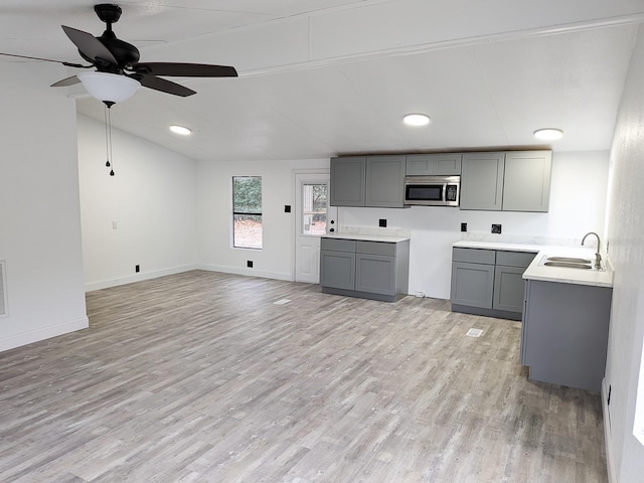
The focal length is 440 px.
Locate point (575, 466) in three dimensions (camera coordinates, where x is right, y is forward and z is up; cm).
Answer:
(134, 233, -119)

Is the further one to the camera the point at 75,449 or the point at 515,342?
the point at 515,342

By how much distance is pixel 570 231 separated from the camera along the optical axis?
5160 mm

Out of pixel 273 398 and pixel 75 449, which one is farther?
pixel 273 398

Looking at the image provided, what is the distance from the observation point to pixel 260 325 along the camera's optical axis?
4.75 meters

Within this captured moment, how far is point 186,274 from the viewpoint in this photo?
7.64m

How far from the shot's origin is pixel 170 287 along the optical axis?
6.61 meters

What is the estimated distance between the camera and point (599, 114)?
3.88 meters

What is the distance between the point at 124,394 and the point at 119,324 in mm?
1843

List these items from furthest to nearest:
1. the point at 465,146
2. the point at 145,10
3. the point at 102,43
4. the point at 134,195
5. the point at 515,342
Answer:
the point at 134,195 > the point at 465,146 > the point at 515,342 > the point at 145,10 > the point at 102,43

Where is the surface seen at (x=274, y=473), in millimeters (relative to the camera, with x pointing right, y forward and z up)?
(-244, 2256, -1186)

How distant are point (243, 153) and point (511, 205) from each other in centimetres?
403

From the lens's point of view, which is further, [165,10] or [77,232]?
[77,232]

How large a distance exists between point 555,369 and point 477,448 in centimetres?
122

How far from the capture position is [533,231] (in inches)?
211

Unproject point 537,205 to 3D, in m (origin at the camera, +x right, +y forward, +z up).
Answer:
(2.48, 5.06, 0.41)

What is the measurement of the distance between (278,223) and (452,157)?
9.94 feet

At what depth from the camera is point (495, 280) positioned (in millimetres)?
5086

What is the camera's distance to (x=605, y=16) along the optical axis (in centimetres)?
224

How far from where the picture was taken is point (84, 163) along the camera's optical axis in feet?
19.7

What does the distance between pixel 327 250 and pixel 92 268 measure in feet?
11.0

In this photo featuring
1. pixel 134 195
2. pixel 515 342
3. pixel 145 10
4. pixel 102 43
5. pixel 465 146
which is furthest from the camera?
pixel 134 195

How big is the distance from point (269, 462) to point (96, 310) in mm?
3849
